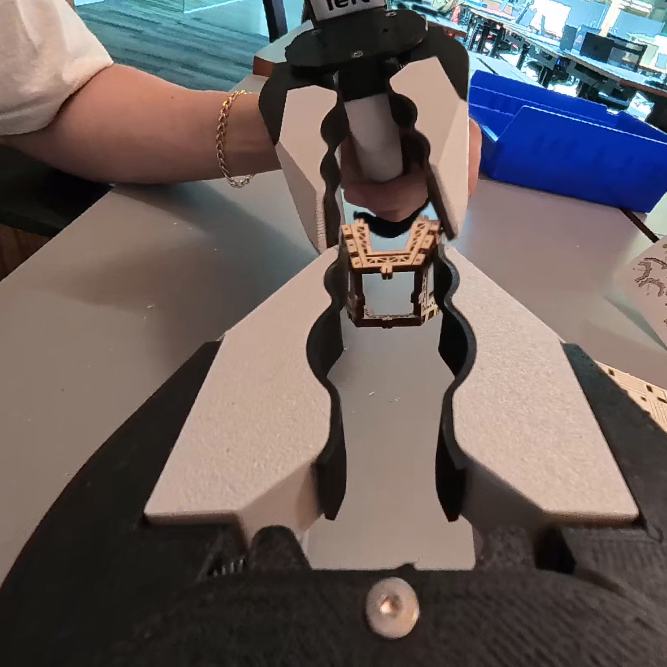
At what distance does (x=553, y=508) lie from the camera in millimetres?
62

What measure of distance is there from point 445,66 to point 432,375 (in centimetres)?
17.0

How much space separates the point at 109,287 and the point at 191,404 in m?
0.229

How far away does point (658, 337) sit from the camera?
35.8 centimetres

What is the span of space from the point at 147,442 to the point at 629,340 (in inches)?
15.11

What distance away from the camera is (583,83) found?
130.47 inches

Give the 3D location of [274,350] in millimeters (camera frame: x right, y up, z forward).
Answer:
(-11, -3, 94)

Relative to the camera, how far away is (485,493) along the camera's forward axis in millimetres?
69

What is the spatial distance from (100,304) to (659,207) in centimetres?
77.9

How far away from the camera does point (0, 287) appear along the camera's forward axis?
270 millimetres

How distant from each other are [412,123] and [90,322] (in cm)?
19.6

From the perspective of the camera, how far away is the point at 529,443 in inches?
2.79

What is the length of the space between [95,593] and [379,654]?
35mm

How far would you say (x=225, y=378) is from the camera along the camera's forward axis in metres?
0.088

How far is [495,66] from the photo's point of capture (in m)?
1.380

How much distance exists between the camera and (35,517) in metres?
0.188

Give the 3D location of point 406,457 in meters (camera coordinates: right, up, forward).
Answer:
(0.039, -0.060, 0.230)

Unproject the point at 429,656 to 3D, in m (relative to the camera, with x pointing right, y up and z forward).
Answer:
(0.010, -0.032, 0.049)
